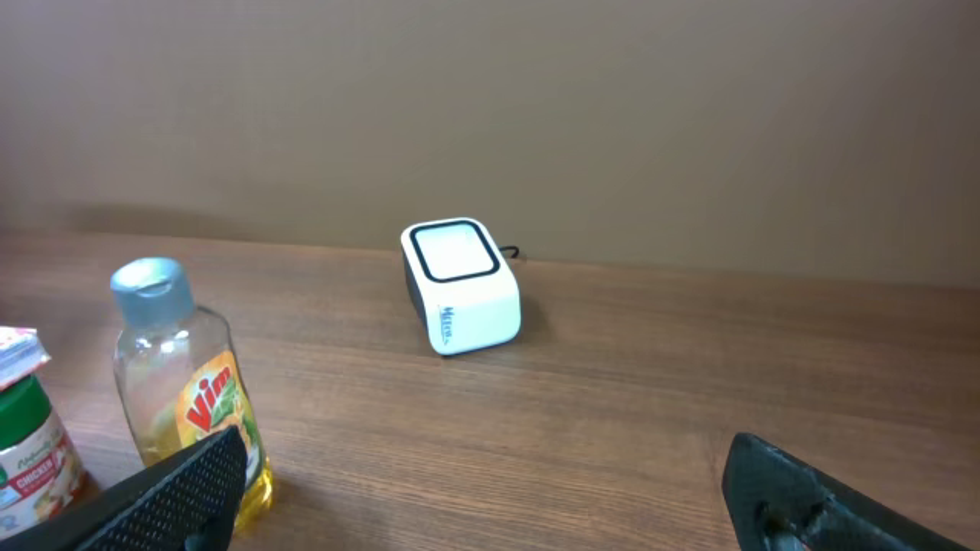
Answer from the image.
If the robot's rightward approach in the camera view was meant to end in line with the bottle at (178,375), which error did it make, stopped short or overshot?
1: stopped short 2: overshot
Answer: 2
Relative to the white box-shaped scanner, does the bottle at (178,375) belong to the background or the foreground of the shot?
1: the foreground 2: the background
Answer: 1
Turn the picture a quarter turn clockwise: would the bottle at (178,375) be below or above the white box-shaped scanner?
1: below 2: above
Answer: 2
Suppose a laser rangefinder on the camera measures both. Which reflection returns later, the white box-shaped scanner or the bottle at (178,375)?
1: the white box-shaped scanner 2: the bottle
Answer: 1
